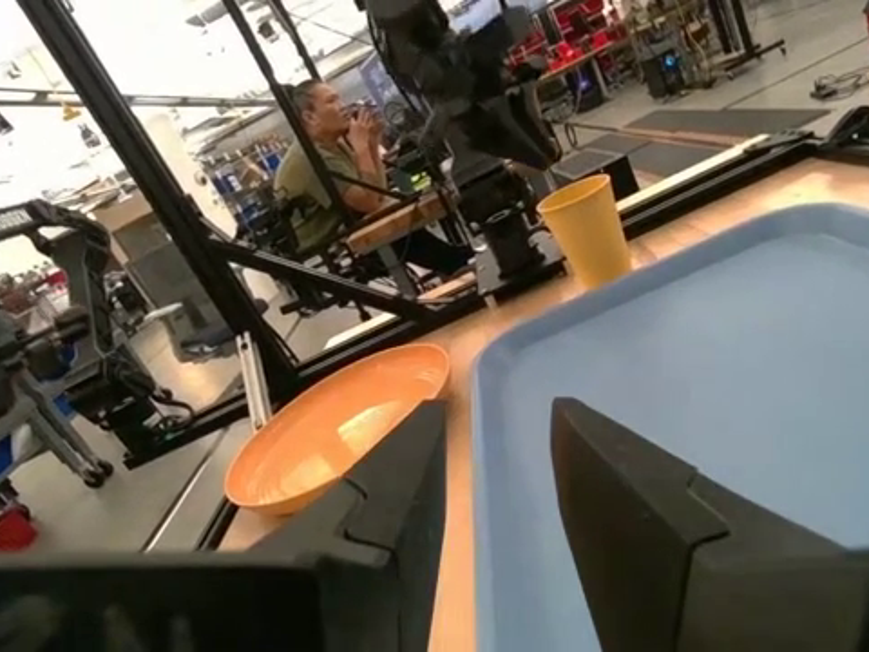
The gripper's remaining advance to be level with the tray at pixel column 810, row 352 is two hundred sixty-one millimetres.
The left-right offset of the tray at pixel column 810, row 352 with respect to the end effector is two hundred twenty-six millimetres right.
